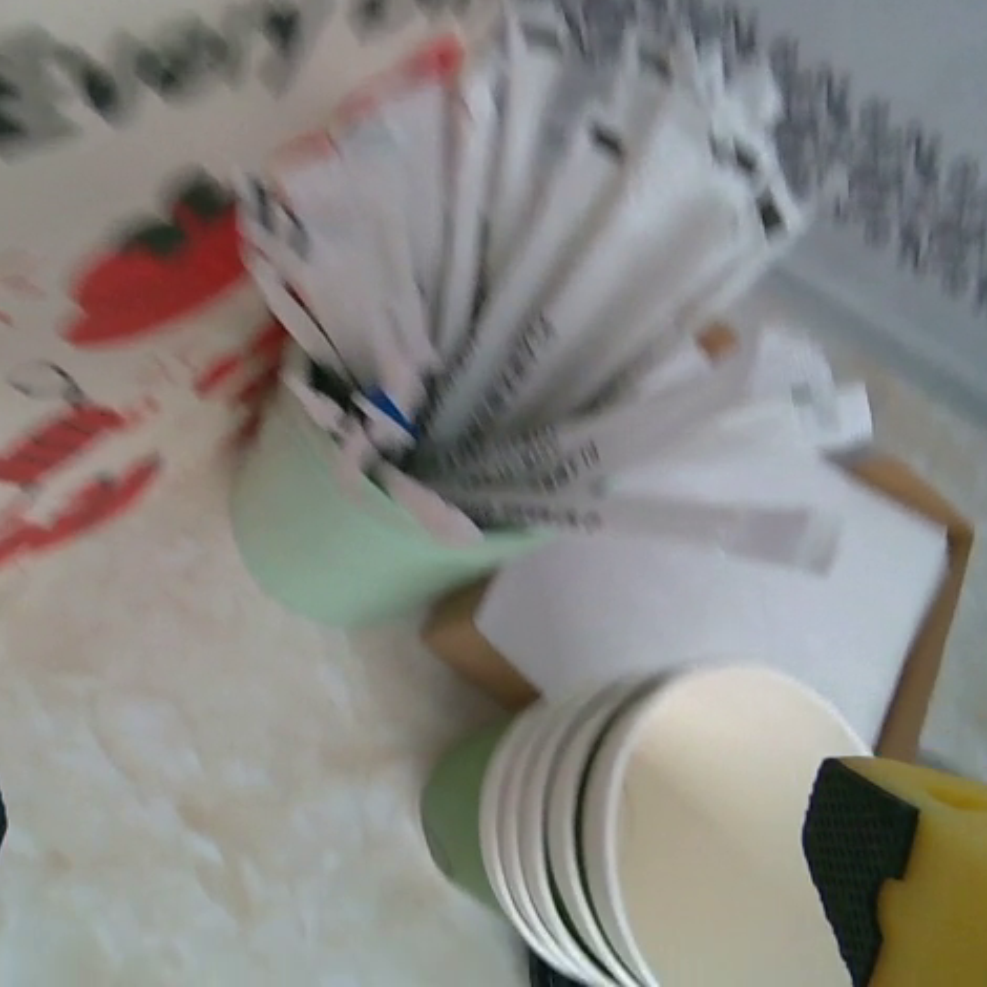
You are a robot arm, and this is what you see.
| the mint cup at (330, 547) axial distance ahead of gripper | 162 mm |
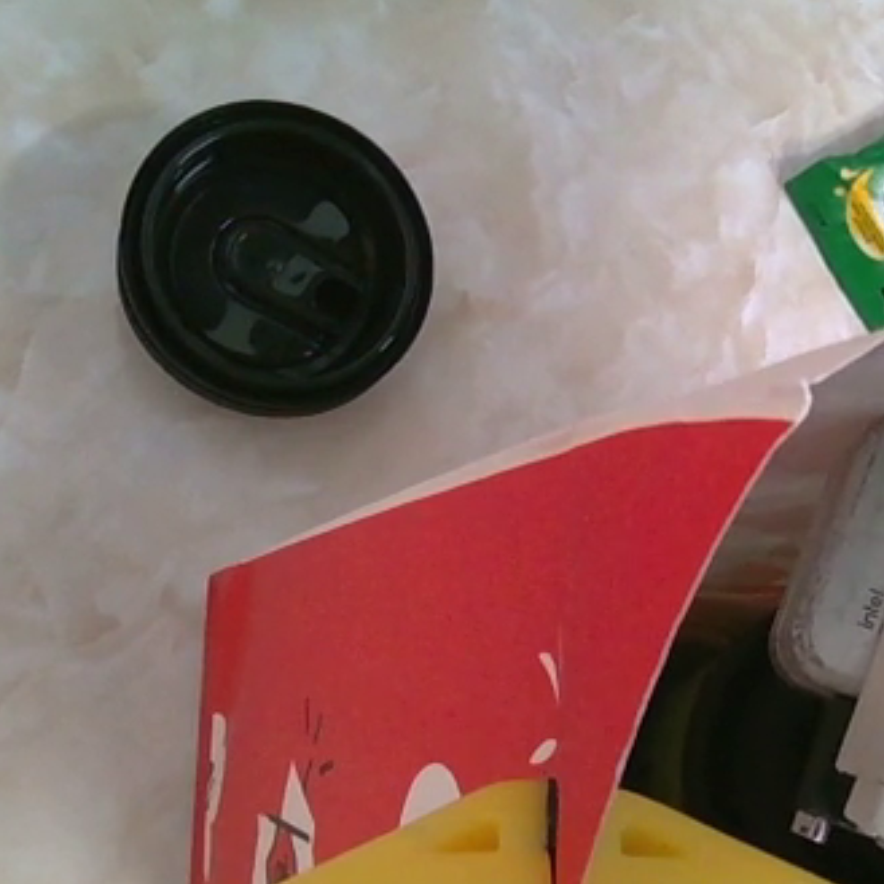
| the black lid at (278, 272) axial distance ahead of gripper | 241 mm |
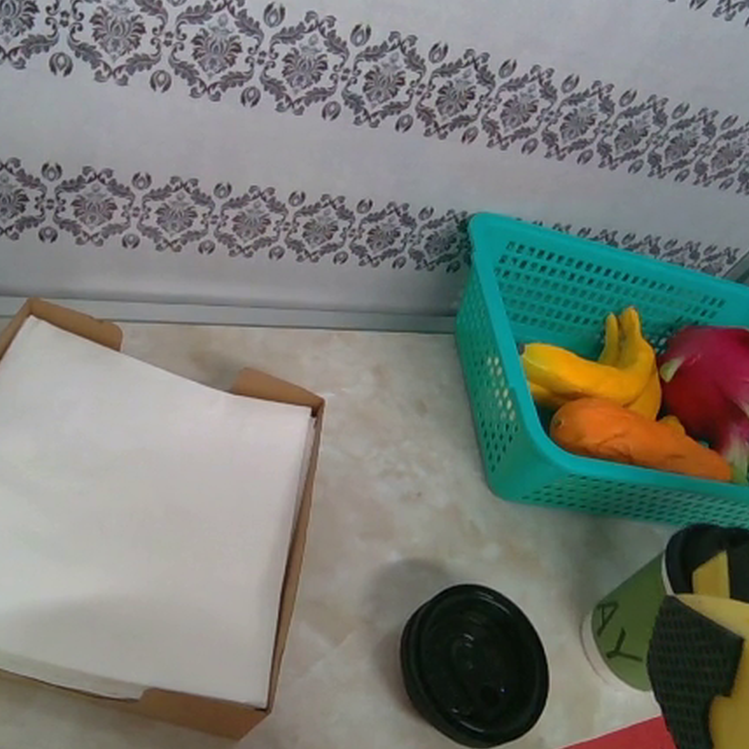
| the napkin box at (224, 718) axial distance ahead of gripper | 167 mm |
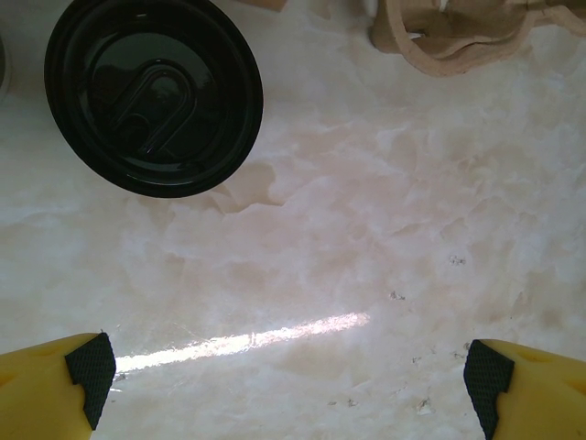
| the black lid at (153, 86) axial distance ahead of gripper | 107 mm |
